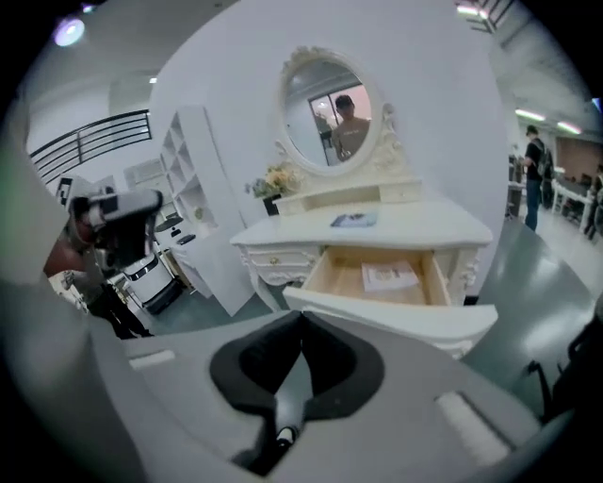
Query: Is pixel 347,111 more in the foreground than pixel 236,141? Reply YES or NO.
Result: YES
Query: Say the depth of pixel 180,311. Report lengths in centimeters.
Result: 146.5 cm or so.
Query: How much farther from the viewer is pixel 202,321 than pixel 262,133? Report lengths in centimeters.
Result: Around 46.4 cm deeper.
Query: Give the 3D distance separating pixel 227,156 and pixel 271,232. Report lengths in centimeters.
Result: Roughly 95.7 cm in a straight line.
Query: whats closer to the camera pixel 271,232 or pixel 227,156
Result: It's pixel 271,232.
